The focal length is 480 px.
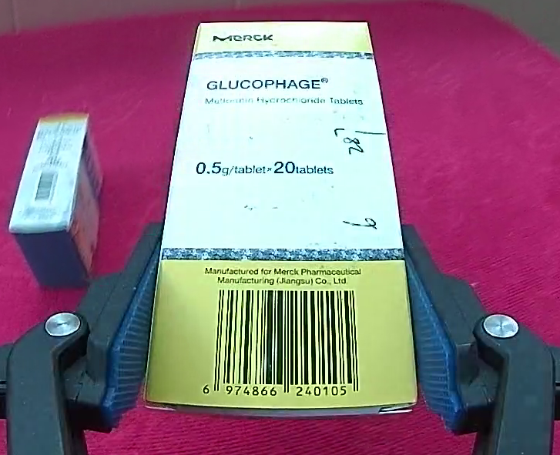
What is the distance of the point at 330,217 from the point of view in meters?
0.109

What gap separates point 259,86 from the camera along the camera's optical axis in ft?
0.418

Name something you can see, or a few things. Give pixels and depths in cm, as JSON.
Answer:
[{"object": "Glucophage box", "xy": [280, 189], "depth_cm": 11.3}]

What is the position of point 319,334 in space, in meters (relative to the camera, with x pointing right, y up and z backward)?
(0.008, -0.023, -0.098)

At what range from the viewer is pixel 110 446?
14.2 centimetres

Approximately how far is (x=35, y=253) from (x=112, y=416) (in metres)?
0.113

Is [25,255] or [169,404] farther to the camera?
[25,255]

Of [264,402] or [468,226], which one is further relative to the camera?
[468,226]

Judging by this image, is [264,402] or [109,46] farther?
[109,46]

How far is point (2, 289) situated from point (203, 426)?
10.2cm

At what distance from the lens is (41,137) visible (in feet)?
0.619

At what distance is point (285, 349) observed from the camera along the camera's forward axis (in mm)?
96

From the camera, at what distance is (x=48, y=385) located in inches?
2.73

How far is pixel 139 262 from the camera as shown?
4.02 inches

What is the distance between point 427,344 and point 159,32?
326mm

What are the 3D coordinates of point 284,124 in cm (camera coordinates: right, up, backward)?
(0.1, 2.7, -12.1)

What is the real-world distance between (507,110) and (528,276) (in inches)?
5.47

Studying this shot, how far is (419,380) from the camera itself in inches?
3.71
